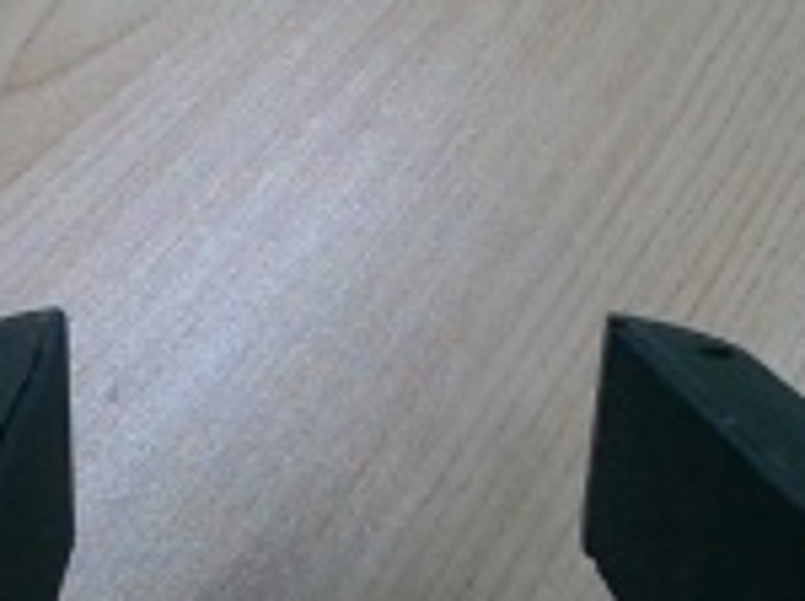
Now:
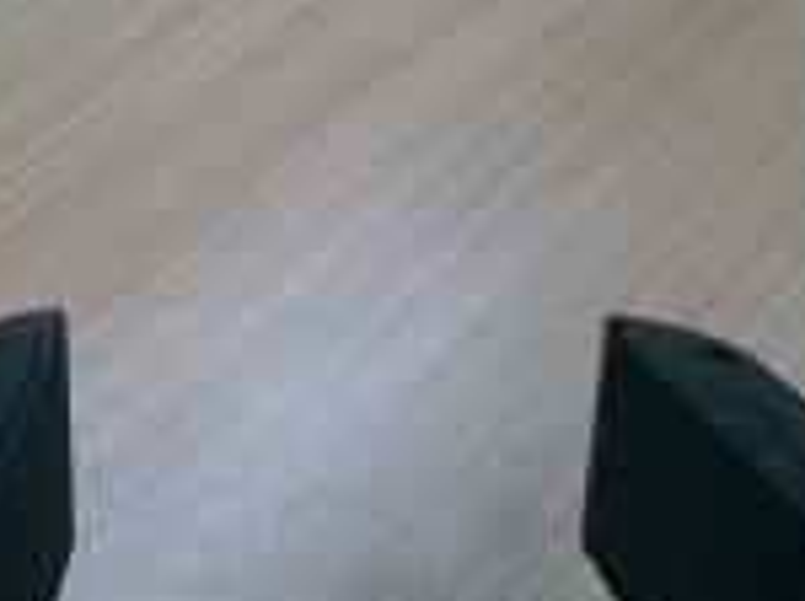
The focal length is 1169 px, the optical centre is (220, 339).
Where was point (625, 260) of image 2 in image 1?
[217, 482]
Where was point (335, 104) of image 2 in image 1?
out of view
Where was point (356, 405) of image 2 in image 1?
out of view
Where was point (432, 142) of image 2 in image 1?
out of view
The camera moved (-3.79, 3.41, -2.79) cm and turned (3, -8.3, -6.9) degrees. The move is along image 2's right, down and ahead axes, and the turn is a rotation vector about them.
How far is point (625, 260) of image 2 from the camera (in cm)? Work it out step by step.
Match in image 1: (217, 482)
Lens distortion: small
Corrected for the turn = (217, 482) rotated by (-3, 8.3, 6.9) degrees = (366, 555)
Disparity in y = 555 - 260 = 295 px
Pixels from centre = 555 - 339 = 216 px
Depth = (focal length · move down - pixels from centre · move ahead) / disparity = (1169 · 3.41 - 216 · (-2.79)) / 295 = (3986.29 - (-602.64)) / 295 = 4588.93 / 295 = 15.6 cm
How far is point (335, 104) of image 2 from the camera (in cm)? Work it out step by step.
Match in image 1: out of view, so can't triangulate
Estimated depth ≈ 17.9 cm
